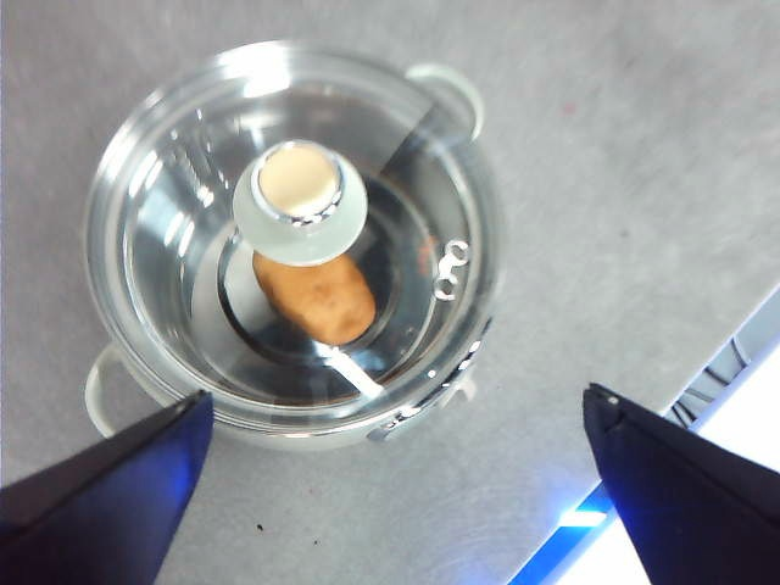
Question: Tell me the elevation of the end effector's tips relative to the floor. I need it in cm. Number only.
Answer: 31.5

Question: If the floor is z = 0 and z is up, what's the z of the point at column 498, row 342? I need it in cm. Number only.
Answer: 0.0

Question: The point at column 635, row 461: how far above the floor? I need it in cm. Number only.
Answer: 35.3

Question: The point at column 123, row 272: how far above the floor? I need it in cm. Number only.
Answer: 13.1

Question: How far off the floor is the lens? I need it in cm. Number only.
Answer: 44.9

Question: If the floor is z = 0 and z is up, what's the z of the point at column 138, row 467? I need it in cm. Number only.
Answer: 35.9

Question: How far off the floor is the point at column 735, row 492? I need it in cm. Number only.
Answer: 37.6

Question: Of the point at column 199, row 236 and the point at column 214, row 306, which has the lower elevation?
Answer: point at column 214, row 306

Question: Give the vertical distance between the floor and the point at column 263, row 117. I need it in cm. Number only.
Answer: 11.7

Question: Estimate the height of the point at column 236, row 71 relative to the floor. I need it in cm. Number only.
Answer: 14.8

